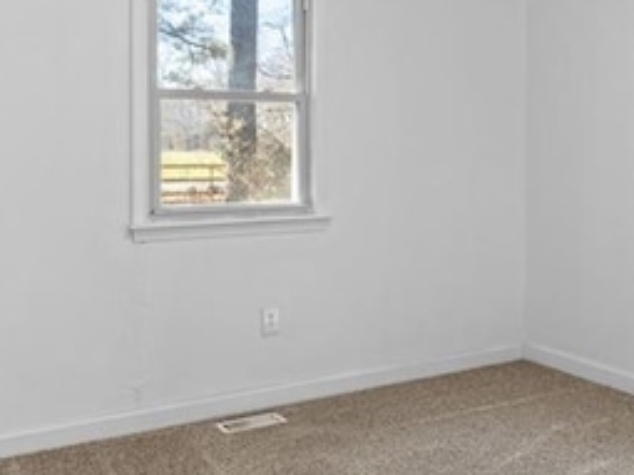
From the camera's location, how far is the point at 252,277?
381 centimetres

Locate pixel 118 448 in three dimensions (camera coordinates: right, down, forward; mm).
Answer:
(-764, 807, 3394)

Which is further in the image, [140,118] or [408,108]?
[408,108]

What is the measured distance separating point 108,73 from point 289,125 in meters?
0.92

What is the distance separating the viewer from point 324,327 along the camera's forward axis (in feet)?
13.3

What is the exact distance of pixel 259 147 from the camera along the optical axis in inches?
153

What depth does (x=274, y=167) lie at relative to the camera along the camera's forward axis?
3948mm

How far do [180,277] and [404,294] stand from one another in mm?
1199

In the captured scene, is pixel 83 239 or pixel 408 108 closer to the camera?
pixel 83 239

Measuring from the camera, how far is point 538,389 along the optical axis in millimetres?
4111

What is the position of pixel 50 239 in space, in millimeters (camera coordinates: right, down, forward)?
(-1028, 2, 3339)

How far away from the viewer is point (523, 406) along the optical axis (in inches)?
152

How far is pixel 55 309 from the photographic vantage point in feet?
11.1

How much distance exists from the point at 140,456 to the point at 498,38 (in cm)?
273

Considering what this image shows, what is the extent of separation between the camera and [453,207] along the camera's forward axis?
4375 millimetres

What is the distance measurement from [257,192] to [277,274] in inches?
15.3

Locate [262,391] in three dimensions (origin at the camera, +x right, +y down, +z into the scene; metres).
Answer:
(-0.24, 0.68, 3.88)

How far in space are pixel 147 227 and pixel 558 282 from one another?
7.14 feet

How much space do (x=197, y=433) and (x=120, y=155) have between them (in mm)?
1176

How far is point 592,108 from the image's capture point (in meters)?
4.11
